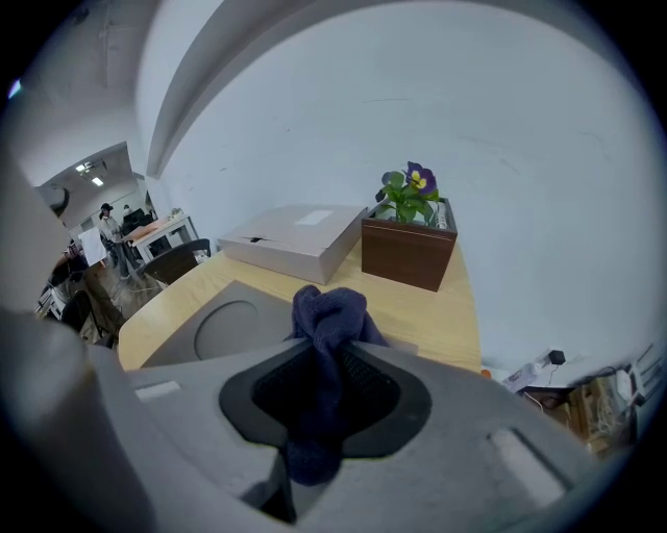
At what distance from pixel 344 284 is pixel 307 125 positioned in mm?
418

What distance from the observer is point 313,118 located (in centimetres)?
31.7

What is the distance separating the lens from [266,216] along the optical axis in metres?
0.431

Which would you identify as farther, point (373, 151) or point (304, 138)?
point (304, 138)

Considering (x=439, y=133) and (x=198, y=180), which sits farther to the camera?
(x=198, y=180)

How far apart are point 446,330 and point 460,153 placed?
12.89 inches

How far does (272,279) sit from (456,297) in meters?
0.309

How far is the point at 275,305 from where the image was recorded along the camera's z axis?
16.2 centimetres

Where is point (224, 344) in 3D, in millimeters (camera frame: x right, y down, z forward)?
(-104, 79, 127)

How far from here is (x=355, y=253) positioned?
12.53 inches

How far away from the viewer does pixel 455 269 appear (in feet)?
0.792

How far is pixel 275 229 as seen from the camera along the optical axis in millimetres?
323

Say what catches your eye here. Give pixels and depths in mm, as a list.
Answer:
- cloth (327, 310): 105 mm

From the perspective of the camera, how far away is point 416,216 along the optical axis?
7.49 inches

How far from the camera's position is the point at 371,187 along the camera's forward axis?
358mm

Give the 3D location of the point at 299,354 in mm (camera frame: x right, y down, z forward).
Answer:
(-18, 52, 82)

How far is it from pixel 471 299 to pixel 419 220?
0.472 ft

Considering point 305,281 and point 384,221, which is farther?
point 305,281
